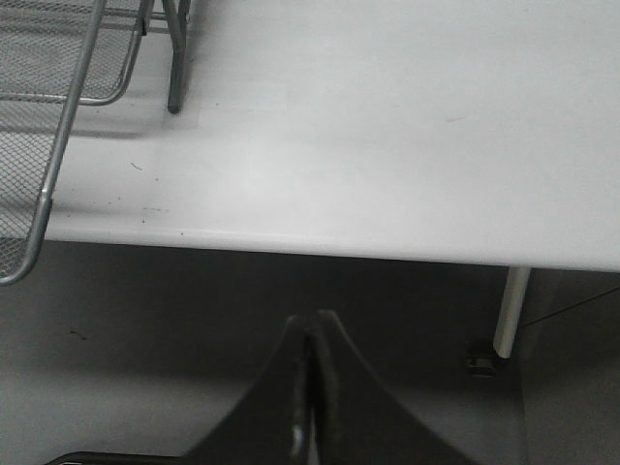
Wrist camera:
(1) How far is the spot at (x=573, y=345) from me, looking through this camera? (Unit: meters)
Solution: 0.704
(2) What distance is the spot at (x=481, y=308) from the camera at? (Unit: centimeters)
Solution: 103.0
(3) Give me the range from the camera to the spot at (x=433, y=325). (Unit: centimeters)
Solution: 102.0
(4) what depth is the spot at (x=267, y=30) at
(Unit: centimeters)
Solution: 45.2
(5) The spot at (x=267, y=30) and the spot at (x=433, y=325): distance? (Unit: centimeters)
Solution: 76.1
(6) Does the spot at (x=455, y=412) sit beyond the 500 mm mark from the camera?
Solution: Yes.
